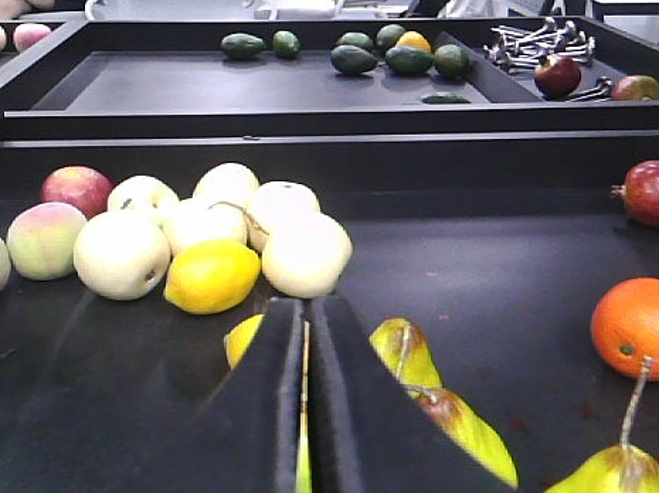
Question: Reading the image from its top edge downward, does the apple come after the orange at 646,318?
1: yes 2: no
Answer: 2

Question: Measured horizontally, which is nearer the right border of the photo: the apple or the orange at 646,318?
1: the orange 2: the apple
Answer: 1

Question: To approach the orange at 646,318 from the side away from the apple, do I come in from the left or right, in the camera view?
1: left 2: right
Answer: 2

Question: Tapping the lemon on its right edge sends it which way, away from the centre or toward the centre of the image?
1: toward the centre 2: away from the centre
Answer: 2

